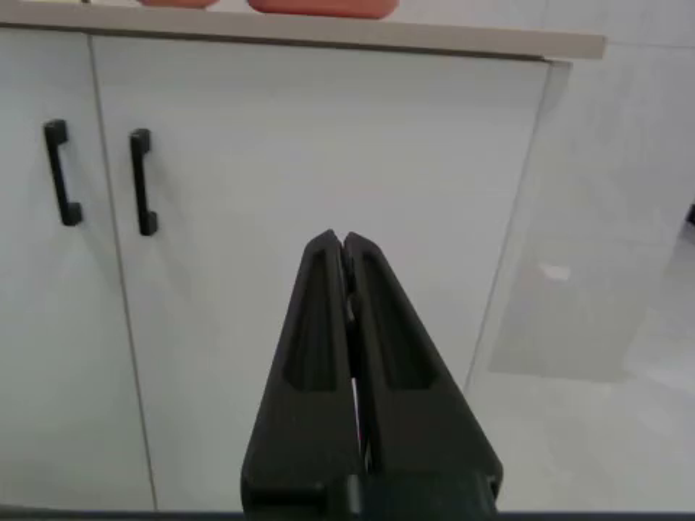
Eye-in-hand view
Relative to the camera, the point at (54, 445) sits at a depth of 60.3 centimetres.
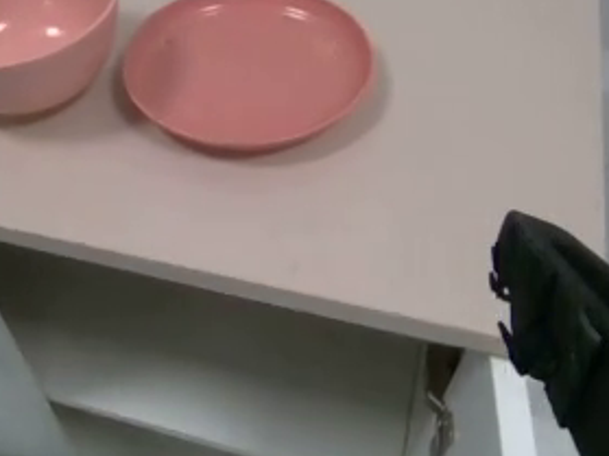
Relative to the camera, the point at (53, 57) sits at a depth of 40.6 centimetres.
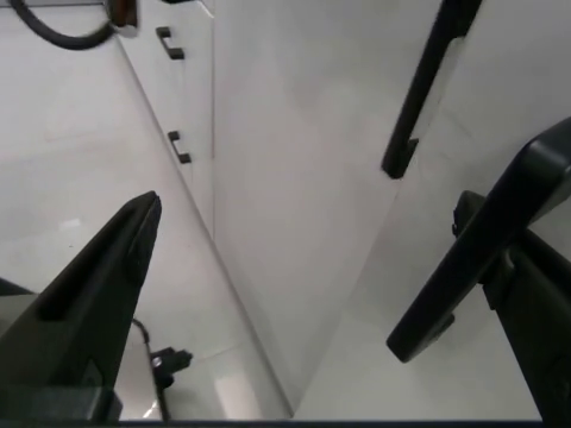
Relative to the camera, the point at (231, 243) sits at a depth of 68.9 centimetres.
